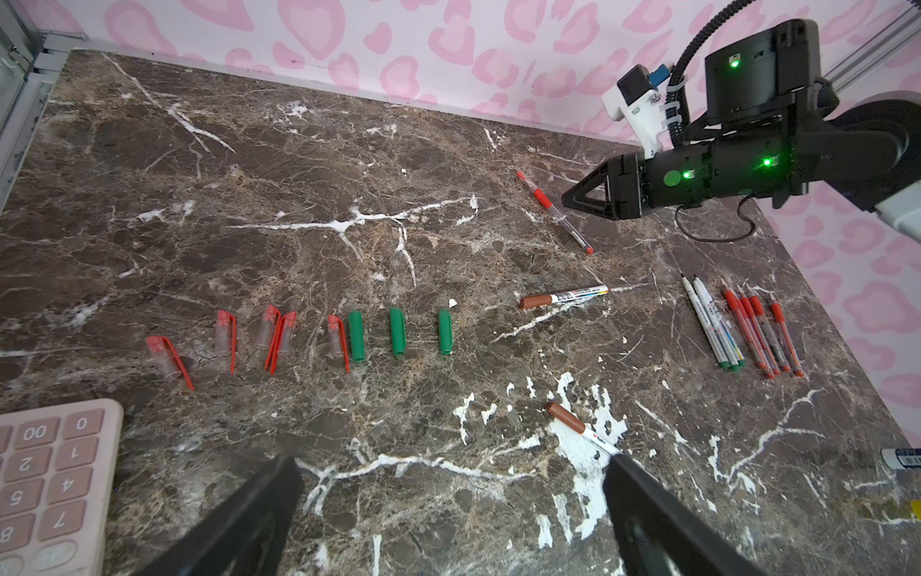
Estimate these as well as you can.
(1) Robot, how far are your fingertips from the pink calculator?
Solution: 0.253 m
